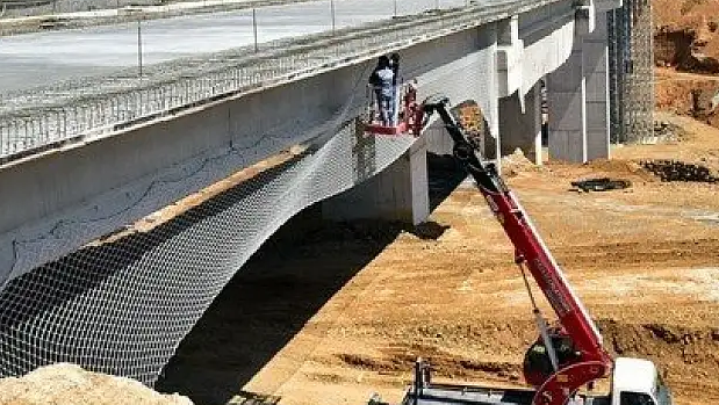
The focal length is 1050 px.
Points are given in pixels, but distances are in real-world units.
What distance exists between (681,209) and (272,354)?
13712 mm

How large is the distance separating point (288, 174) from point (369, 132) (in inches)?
99.9

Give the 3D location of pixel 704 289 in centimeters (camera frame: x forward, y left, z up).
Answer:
(2135, -717, -183)

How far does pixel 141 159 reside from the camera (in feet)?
40.1

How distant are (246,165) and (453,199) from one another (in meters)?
16.8

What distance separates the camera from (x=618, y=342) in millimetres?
19781

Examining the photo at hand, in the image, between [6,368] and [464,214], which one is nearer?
[6,368]

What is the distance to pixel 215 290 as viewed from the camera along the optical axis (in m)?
12.7

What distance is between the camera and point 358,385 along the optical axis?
18859mm

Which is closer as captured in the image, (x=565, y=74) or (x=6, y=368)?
(x=6, y=368)

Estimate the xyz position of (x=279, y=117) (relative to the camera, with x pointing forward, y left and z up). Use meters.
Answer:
(15.42, 1.16, 1.24)

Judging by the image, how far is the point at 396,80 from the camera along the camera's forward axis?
16.9m

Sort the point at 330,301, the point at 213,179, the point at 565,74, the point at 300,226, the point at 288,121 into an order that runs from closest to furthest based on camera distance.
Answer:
the point at 213,179, the point at 288,121, the point at 330,301, the point at 300,226, the point at 565,74

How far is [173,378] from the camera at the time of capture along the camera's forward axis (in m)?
19.1

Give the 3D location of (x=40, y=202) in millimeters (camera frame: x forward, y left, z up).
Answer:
(10793, 3146, 12)

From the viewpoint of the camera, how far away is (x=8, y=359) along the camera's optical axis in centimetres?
988

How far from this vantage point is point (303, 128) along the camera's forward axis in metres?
16.0

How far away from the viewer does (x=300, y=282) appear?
23.9m

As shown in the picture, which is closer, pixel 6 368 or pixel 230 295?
pixel 6 368

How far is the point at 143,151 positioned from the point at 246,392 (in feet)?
24.4

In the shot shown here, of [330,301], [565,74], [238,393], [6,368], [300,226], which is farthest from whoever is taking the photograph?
[565,74]

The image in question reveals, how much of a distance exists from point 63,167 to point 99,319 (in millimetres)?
1584

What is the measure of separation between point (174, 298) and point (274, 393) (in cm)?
697
